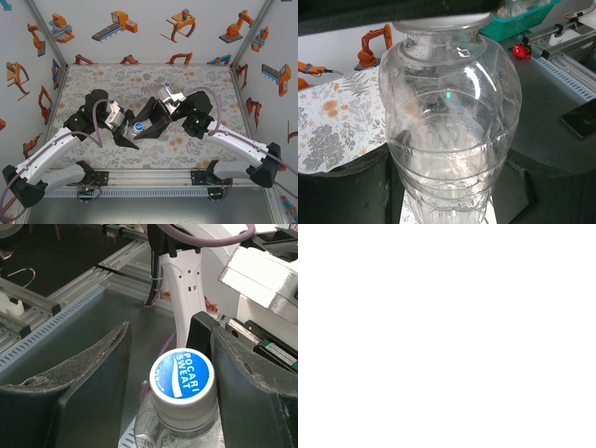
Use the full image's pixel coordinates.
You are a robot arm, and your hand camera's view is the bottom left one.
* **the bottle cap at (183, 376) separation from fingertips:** 1.3in
